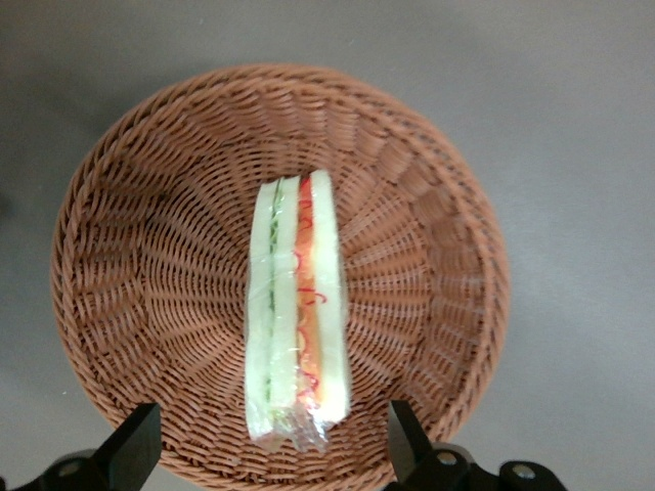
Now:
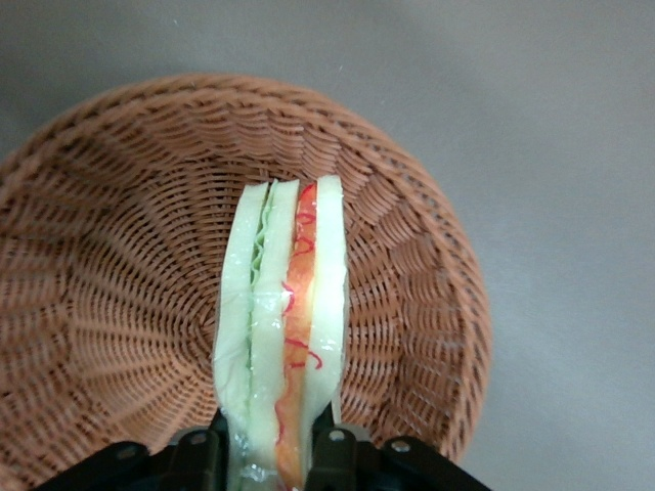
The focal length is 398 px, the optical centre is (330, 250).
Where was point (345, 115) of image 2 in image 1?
[359, 86]
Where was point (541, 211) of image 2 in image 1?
[552, 153]
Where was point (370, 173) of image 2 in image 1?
[386, 136]
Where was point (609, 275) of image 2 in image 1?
[624, 207]
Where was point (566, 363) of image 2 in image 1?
[587, 293]
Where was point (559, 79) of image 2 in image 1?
[561, 23]
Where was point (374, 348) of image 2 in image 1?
[405, 293]
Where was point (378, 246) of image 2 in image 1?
[400, 201]
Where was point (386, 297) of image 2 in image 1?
[412, 246]
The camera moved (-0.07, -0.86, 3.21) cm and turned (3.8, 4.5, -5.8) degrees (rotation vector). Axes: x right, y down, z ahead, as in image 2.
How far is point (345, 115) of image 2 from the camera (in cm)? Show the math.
Same point in image 1: (359, 86)
Lens distortion: small
Without the rotation = (359, 86) rotated by (-3.8, -4.5, 5.8) degrees = (342, 119)
Shift in y = 119 - 115 = 4 px, too small to triangulate
Depth by eye ≈ 20.1 cm
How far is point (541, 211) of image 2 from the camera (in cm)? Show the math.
Same point in image 1: (552, 153)
Lens distortion: small
Without the rotation = (552, 153) rotated by (-3.8, -4.5, 5.8) degrees = (517, 204)
Shift in x = 517 - 541 = -24 px
Pixels from centre = 517 - 330 = 187 px
Depth = (focal length * move right - pixels from centre * move ahead) / shift = (398 * (-0.07) - 187 * 3.21) / (-24) = (-27.86 - 600.27) / (-24) = -628.13 / (-24) = 26.2 cm
